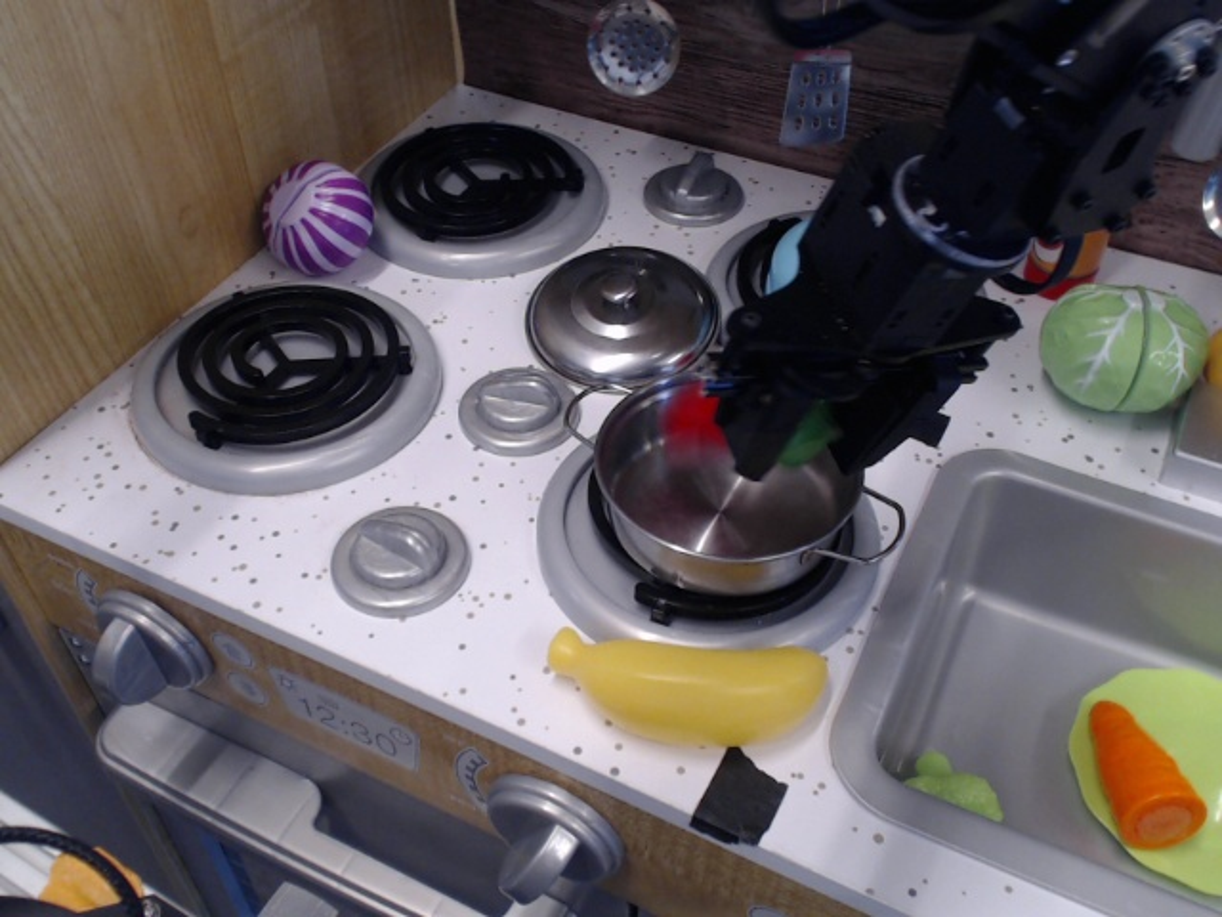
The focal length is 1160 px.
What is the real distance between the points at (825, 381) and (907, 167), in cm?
7.1
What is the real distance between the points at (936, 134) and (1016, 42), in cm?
9.7
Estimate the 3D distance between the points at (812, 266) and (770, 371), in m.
0.036
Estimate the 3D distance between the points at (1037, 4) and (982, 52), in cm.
6.0
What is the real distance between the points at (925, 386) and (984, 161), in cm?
9.0
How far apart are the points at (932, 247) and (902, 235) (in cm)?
1.5
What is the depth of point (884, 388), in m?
0.383
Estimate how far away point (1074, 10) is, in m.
0.230
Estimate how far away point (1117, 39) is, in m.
0.236
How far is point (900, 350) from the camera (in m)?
0.336
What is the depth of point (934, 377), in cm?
36.1
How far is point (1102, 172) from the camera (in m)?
0.273
